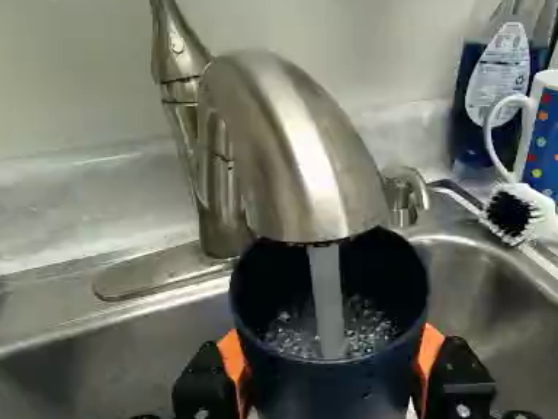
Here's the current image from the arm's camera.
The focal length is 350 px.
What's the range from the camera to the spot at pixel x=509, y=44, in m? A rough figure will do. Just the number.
0.37
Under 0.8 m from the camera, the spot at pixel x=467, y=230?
Yes
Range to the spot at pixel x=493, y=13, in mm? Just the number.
386
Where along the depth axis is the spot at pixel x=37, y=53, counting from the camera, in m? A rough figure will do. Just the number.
0.36
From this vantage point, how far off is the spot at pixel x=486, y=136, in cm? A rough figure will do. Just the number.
38
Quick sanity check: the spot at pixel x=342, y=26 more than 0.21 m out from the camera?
Yes
